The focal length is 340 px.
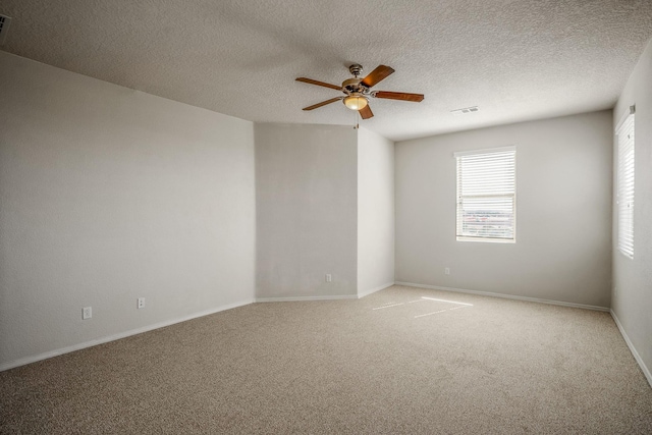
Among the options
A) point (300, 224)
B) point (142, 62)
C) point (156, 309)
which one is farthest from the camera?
point (300, 224)

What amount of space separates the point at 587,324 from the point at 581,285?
0.90 m

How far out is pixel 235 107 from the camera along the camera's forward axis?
4.34 metres

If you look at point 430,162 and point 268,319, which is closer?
point 268,319

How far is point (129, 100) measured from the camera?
368 centimetres

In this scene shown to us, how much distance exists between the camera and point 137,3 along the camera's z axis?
7.36 ft

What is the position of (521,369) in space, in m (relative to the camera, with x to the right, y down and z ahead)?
(1.59, 1.24, 2.78)

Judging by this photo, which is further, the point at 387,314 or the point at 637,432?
the point at 387,314

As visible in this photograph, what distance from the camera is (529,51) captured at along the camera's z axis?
9.36 ft

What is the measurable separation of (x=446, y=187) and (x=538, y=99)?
78.9 inches

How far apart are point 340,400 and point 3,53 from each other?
389 centimetres

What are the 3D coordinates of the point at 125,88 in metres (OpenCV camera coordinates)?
(-2.14, -1.38, 3.64)

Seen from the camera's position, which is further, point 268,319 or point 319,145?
point 319,145

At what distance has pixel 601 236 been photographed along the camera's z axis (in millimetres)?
4508

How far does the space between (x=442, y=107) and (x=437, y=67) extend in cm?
124

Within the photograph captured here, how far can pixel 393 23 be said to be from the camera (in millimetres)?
2453

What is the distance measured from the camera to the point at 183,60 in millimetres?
3035

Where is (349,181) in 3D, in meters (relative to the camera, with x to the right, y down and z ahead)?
(0.37, -0.55, 5.23)

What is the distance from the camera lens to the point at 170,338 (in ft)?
11.5

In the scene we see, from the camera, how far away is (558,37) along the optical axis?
8.60 ft

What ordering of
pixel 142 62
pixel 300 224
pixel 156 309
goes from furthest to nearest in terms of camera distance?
pixel 300 224
pixel 156 309
pixel 142 62

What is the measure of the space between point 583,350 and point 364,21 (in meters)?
3.46

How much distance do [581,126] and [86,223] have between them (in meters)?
6.07
